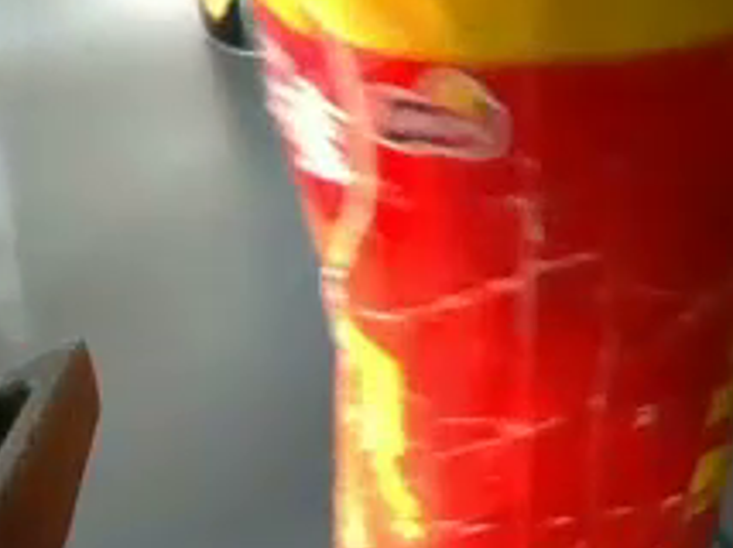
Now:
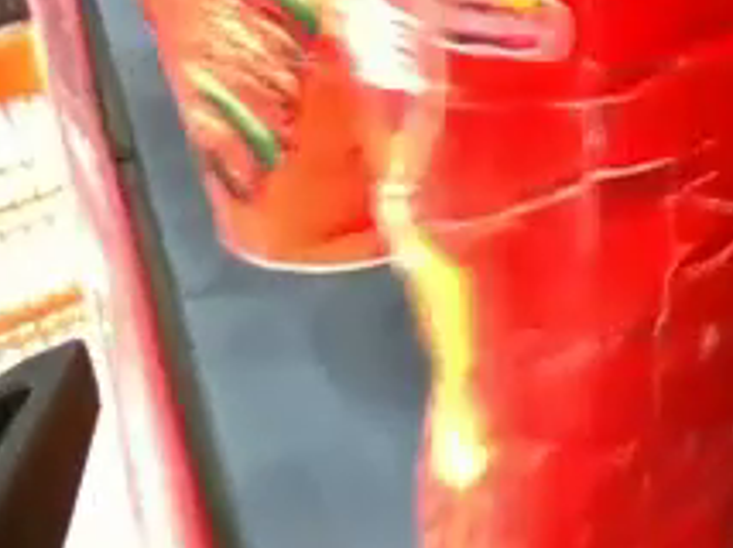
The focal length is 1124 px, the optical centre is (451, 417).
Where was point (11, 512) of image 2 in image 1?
on the gripper
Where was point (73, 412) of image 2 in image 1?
on the gripper
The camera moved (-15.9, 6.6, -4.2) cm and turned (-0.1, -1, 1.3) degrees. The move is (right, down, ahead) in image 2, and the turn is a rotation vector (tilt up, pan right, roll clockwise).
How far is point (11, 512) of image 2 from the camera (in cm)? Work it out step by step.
Match in image 1: it moves with the camera, so can't triangulate
Depth by eye ≈ 9.8 cm
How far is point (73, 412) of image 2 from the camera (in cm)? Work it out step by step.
Match in image 1: it moves with the camera, so can't triangulate
Depth by eye ≈ 11.5 cm
